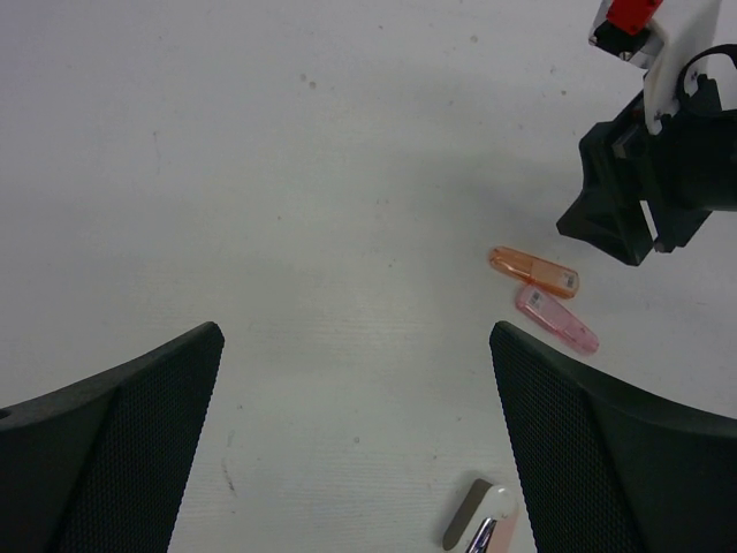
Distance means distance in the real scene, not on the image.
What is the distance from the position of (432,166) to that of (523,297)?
0.144 m

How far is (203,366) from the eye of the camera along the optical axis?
0.448 ft

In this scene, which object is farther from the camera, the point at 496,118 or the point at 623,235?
the point at 496,118

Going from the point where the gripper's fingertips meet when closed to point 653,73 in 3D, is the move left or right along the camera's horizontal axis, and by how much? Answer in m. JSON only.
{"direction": "right", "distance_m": 0.152}

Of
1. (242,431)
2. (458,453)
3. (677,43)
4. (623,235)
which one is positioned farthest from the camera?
(458,453)

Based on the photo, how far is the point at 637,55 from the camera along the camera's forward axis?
0.231m

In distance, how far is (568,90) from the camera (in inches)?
18.39

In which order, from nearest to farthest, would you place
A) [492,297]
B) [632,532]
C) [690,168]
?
[632,532]
[690,168]
[492,297]

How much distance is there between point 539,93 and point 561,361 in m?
0.427

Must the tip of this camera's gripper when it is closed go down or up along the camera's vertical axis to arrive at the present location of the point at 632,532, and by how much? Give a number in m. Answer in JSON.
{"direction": "down", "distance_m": 0.018}

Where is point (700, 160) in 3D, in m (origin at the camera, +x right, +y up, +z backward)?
(0.177, 0.065, -0.241)

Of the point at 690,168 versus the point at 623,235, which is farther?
the point at 623,235

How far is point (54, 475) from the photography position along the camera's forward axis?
0.073 metres

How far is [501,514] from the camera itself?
13.07 inches

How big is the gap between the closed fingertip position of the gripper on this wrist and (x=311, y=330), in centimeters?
21.6

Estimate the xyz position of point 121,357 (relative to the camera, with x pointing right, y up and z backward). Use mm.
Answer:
(-187, -57, -327)

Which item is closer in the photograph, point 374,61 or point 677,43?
point 677,43

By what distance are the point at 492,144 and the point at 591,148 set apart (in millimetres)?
179

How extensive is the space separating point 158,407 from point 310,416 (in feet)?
0.815

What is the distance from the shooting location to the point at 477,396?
0.374m

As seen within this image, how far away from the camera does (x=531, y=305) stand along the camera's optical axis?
1.279ft

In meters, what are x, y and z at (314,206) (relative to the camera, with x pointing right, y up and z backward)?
(-0.052, 0.062, -0.383)

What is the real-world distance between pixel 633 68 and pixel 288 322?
465mm

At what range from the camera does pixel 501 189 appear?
0.424m

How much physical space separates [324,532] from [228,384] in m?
0.130

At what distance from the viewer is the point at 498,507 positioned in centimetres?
33.2

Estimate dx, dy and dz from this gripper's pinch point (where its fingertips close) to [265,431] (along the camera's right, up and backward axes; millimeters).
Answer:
(-75, -89, -188)
